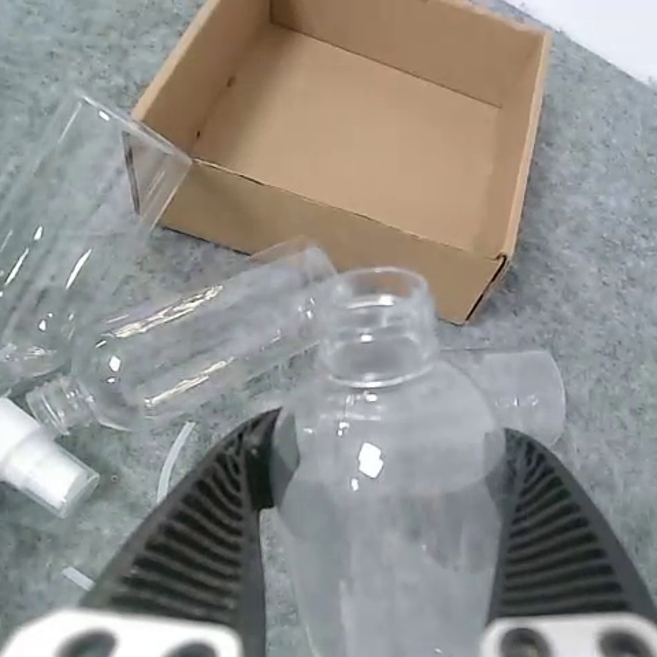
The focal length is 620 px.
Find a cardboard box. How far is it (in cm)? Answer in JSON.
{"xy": [329, 226], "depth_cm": 24.8}
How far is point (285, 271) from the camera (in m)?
0.24
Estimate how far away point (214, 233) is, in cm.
27.0
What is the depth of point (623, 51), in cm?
41.3
